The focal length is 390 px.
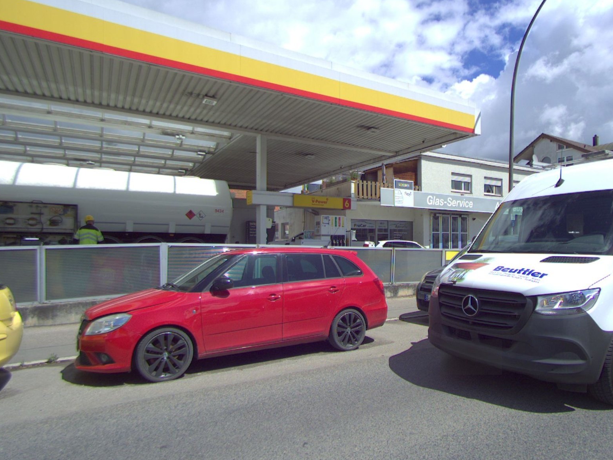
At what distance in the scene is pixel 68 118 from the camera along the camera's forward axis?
43.8 feet

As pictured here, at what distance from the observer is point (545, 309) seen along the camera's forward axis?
359cm

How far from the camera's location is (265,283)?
510 centimetres

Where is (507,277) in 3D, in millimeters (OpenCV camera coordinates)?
(2120, 479, 3956)

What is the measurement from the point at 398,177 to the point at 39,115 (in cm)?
1650

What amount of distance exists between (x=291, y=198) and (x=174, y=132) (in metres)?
4.88

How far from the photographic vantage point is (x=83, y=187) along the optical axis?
12.6 metres

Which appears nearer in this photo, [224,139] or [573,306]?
[573,306]

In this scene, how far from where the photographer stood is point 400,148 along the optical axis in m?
16.0

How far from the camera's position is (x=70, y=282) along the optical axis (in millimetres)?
7526

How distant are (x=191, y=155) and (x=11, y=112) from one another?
299 inches

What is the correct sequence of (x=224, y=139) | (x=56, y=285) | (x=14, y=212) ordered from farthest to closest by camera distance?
1. (x=224, y=139)
2. (x=14, y=212)
3. (x=56, y=285)

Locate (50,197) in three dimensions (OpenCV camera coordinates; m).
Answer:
(-7.58, -0.94, 12.18)

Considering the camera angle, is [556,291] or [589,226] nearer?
[556,291]

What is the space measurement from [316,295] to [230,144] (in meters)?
12.2

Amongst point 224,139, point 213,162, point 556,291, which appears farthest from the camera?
point 213,162

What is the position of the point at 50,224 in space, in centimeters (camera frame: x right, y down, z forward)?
(-755, -14, 1212)

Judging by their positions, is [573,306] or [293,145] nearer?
[573,306]

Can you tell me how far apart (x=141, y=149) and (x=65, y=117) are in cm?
536

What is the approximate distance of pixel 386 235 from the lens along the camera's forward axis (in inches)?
958

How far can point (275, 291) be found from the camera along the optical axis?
16.7ft

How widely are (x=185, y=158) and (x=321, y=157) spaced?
673 cm

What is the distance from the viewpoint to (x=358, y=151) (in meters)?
17.2
